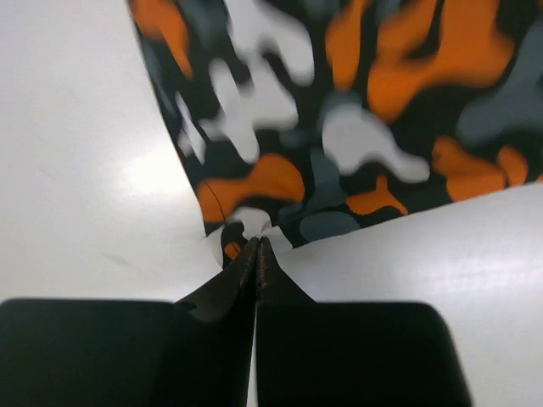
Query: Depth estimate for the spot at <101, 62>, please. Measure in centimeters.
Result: Around 16.8 centimeters.
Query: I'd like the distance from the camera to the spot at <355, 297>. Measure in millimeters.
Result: Around 182 millimeters.
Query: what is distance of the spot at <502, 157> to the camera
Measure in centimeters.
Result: Around 16.3 centimeters.
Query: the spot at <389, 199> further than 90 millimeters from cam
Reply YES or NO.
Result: YES.
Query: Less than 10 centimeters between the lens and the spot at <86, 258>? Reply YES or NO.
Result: NO.
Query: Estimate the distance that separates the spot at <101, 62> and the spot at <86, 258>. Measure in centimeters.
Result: Around 10.3 centimeters.
